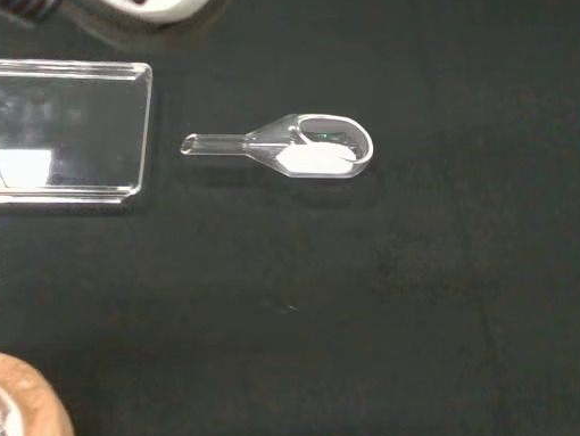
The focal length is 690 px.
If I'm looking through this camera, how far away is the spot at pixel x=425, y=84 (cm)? From where the picture was taken, the spot at pixel x=425, y=84 is about 43.7 cm away.
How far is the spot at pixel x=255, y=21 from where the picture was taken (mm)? From the viewpoint of this photo, the spot at pixel x=255, y=21 is 458 mm away.
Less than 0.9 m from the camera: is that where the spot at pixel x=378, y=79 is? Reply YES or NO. YES
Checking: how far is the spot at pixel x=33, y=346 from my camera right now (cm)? From the viewpoint of this photo, the spot at pixel x=33, y=346 is 33.0 cm away.
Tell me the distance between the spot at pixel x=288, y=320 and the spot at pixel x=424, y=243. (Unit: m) distance from the spot at pixel x=288, y=320 to the spot at pixel x=424, y=243 is roughly 0.088 m
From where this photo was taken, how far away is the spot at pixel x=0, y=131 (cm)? The spot at pixel x=0, y=131 is at a depth of 39.6 cm.
